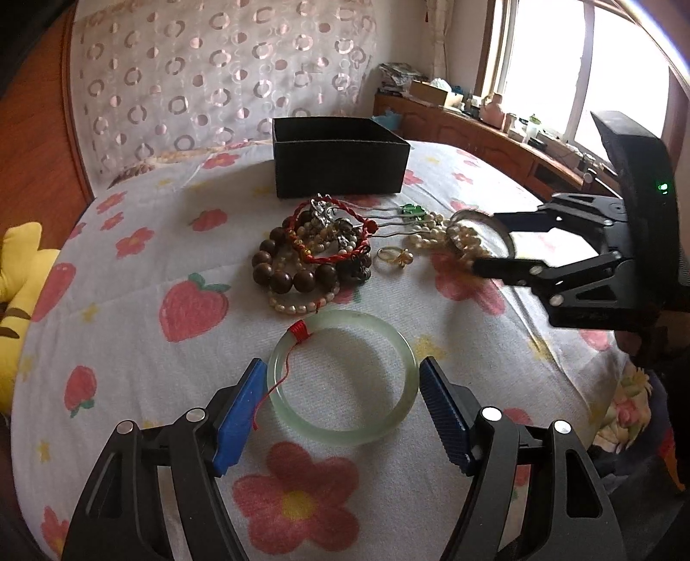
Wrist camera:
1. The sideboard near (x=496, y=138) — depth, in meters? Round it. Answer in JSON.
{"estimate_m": 1.09}
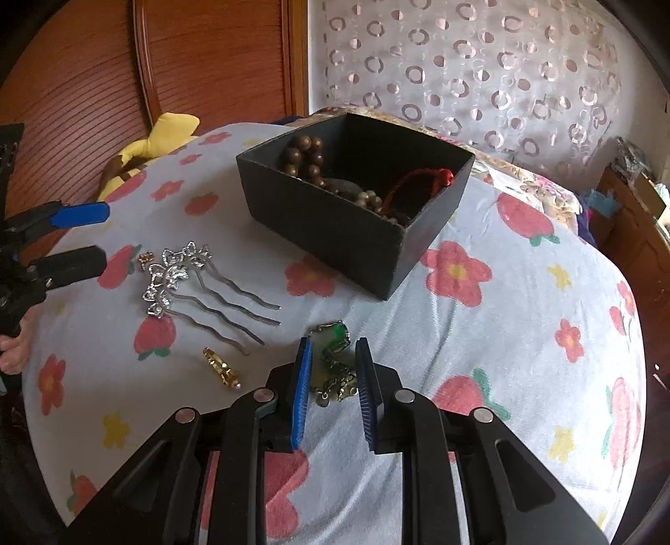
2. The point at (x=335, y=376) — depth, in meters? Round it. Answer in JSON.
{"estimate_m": 0.12}
